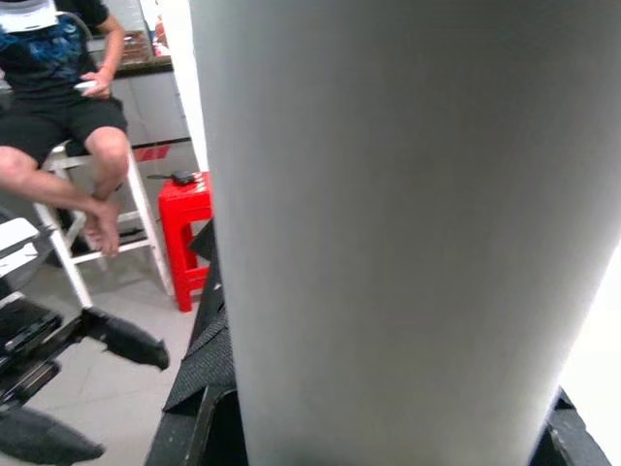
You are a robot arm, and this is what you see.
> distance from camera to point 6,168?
114.6 centimetres
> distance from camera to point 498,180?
4.2 centimetres
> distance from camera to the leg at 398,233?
4.5 centimetres
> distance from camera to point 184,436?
6.2 centimetres
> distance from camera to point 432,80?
3.9 centimetres
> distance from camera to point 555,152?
4.2 centimetres
